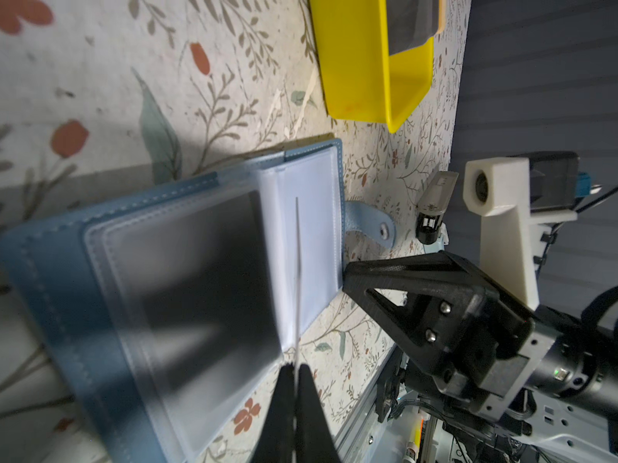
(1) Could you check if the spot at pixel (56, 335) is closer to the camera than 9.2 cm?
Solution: Yes
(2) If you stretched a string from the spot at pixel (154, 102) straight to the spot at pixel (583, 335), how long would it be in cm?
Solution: 25.9
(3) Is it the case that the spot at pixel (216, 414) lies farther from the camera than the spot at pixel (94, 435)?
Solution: Yes
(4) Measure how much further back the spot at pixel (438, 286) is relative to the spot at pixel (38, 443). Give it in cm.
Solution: 9.4
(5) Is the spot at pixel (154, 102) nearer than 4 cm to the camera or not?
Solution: No
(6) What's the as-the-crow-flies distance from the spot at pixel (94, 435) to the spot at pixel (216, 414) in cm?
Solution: 4.3
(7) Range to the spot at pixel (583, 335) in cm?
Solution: 17.4
